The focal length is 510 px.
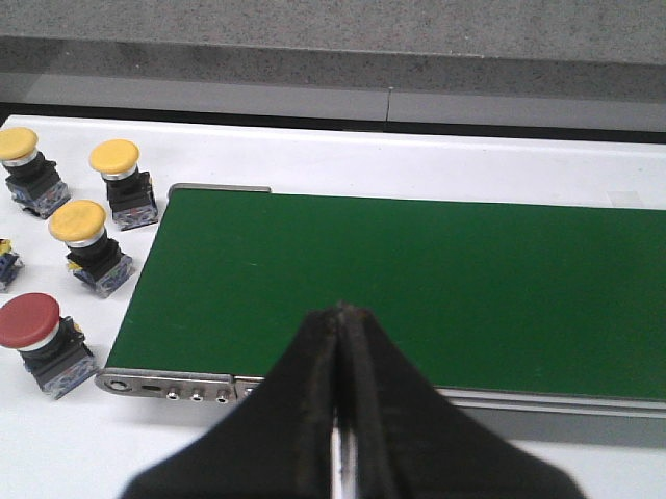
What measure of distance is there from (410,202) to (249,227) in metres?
0.122

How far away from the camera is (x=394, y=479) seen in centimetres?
6.0

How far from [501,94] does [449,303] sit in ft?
0.874

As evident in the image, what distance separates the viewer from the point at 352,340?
0.311 ft

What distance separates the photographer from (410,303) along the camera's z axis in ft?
1.081

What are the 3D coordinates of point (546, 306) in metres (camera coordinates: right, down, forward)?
(0.136, 0.051, 0.328)

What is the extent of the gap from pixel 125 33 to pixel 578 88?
1.427ft

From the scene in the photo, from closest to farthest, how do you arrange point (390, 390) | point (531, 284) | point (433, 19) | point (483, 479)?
point (483, 479), point (390, 390), point (531, 284), point (433, 19)

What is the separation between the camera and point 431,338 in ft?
1.025

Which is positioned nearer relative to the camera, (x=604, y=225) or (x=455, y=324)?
(x=455, y=324)

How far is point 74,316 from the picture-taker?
1.300 feet

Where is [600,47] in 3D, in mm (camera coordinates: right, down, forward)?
(250, -168, 482)

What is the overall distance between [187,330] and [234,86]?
0.290m

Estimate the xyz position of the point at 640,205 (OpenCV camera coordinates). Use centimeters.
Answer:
(28.5, -2.0, 47.9)

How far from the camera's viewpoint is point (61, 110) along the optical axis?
0.563m

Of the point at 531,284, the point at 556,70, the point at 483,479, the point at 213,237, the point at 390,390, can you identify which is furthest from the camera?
the point at 556,70

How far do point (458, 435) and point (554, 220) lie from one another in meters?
0.342

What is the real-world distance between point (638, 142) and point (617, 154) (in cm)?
3.7

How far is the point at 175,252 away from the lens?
0.355 m

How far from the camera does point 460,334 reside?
31.4 centimetres

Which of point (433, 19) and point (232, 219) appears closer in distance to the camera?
point (232, 219)

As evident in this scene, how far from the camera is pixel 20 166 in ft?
1.381

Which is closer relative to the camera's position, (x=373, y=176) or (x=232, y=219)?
(x=232, y=219)
